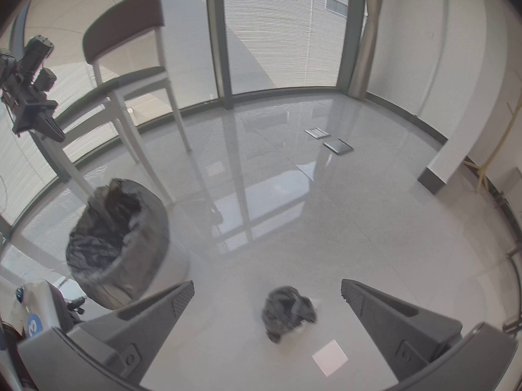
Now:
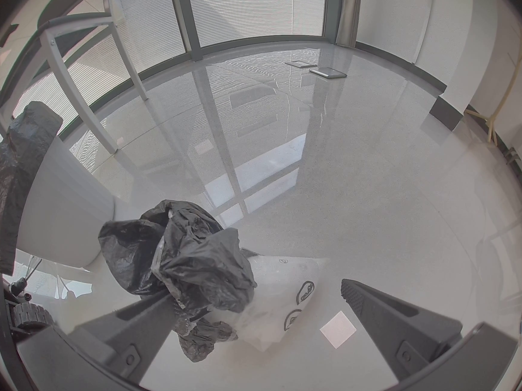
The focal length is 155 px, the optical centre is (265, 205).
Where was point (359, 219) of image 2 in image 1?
[342, 277]
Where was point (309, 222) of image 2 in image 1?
[316, 278]
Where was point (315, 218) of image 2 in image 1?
[319, 276]
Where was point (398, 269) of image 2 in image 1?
hidden
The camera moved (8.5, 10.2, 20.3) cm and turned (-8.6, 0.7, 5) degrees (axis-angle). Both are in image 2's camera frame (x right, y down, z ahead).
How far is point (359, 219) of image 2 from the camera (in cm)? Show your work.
In image 1: (342, 277)
Lens distortion: too large to triangulate
Estimated depth ≈ 20.6 cm
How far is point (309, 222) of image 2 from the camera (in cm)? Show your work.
In image 1: (316, 278)
Lens distortion: too large to triangulate
Estimated depth ≈ 20.9 cm
